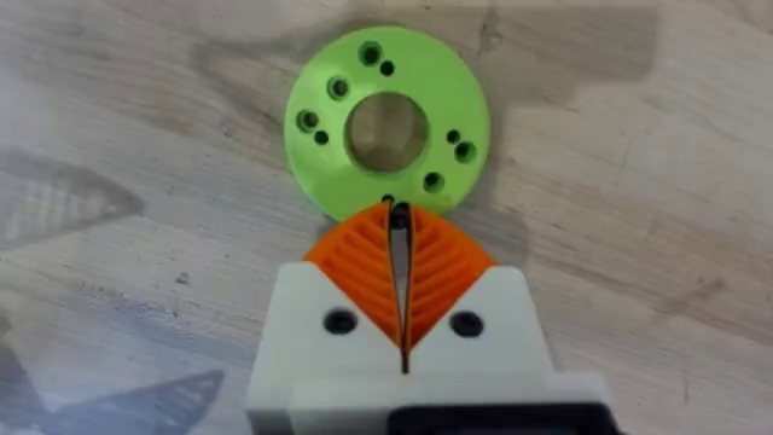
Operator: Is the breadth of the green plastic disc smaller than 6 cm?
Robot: no
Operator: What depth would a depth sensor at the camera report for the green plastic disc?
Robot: Estimated at 18.0 cm.
